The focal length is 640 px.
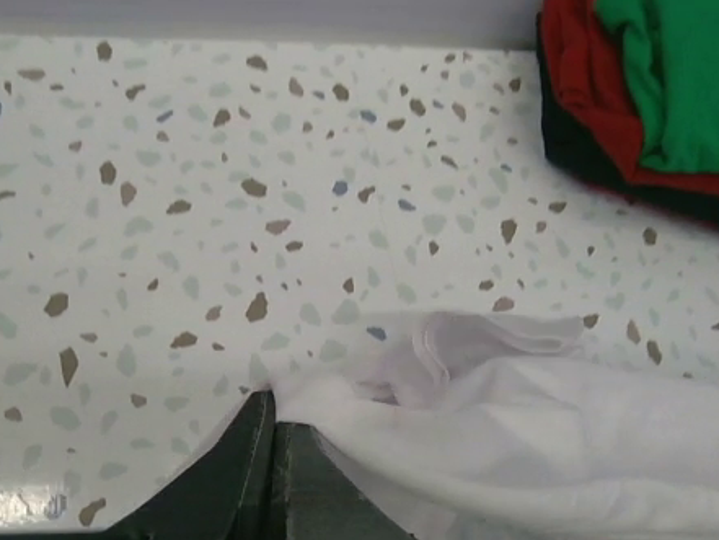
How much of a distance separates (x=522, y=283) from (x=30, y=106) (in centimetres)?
41.8

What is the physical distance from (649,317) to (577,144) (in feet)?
0.523

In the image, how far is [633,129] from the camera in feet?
1.679

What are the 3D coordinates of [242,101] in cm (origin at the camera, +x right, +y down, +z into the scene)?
(-10.0, -14.1, 53.8)

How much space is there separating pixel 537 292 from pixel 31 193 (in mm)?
403

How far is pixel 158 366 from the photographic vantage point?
16.77 inches

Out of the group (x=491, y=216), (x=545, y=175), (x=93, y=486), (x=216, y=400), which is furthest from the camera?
(x=545, y=175)

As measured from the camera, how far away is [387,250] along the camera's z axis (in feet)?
1.685

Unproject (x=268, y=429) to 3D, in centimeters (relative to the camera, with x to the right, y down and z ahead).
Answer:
(-1.7, 3.0, 11.5)

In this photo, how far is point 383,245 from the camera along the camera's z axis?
515 mm

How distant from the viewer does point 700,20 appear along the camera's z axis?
52.4 cm

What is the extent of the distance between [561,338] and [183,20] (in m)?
0.416

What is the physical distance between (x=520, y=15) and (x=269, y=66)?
25.8 centimetres

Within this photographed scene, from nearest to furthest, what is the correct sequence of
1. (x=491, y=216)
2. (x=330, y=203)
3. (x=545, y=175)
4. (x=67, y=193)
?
(x=67, y=193) < (x=330, y=203) < (x=491, y=216) < (x=545, y=175)

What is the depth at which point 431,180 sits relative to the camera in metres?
0.555

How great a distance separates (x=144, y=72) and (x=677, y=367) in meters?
0.506

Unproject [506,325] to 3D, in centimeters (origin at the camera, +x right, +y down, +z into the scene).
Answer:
(11.3, 4.3, 49.9)

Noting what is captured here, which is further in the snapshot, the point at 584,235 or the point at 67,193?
the point at 584,235

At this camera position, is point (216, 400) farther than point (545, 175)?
No

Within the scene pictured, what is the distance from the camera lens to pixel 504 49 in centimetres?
64.7

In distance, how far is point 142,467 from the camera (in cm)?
39.5

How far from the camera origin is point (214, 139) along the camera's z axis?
0.515 metres

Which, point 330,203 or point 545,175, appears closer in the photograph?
point 330,203
